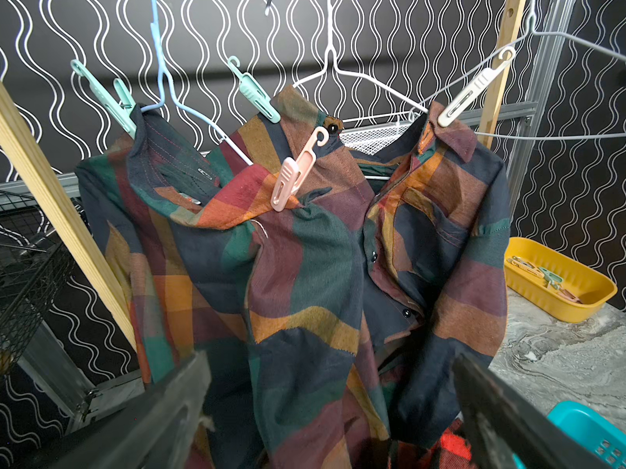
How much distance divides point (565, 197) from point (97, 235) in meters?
1.024

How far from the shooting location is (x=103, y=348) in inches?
22.62

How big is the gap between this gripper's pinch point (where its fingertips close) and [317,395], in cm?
17.4

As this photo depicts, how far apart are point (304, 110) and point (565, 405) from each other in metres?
0.507

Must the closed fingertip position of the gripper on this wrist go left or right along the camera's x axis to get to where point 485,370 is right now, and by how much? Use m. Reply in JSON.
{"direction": "right", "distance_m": 0.045}

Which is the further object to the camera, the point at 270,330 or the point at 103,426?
the point at 270,330

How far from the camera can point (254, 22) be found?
1.367 ft

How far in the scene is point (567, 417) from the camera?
1.122 ft

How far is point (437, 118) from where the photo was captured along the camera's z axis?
24.9 centimetres

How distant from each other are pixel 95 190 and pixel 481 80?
458mm

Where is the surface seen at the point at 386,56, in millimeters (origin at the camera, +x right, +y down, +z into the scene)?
(152, -340, 509)

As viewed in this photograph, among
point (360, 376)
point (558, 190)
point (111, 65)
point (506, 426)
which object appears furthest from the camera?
point (558, 190)

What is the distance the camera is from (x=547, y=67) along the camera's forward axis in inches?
24.35

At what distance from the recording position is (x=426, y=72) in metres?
0.551

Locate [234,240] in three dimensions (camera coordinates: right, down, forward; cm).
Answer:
(-7.5, 0.4, 26.0)

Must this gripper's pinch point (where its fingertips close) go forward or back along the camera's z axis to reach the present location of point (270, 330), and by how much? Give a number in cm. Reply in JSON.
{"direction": "forward", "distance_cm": 13.4}

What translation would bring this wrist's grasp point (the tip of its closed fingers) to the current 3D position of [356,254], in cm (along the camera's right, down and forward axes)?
(2.8, -3.1, 11.0)

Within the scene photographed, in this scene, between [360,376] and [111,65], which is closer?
[360,376]

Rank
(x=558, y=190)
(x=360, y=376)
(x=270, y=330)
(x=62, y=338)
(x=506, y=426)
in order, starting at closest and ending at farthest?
(x=506, y=426) → (x=270, y=330) → (x=360, y=376) → (x=62, y=338) → (x=558, y=190)

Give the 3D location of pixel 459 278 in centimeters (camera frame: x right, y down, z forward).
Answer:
(16.7, 4.6, 28.8)

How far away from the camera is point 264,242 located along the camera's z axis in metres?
0.242

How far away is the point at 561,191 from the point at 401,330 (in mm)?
684

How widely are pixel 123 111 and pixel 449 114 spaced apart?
33.7 cm

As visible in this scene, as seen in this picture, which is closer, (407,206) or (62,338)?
(407,206)

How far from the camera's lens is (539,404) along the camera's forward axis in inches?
17.56

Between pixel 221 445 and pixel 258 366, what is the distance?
16.3 cm

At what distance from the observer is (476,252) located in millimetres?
271
